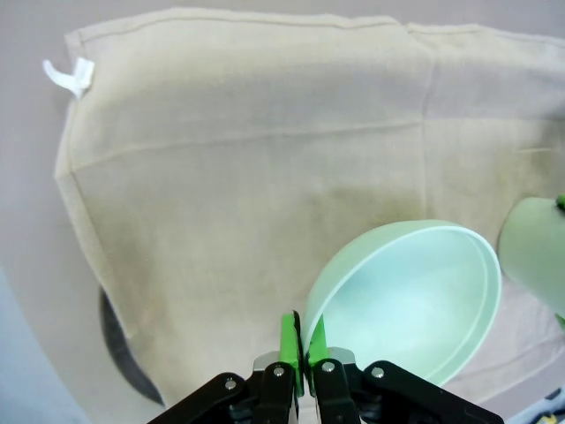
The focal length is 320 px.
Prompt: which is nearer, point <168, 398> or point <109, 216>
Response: Point <109, 216>.

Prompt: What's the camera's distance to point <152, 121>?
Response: 156 mm.

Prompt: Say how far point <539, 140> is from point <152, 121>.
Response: 294 mm.

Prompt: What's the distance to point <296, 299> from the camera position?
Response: 205 mm.

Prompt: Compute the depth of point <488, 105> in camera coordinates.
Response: 181 mm.

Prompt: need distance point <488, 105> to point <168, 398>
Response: 322 mm.

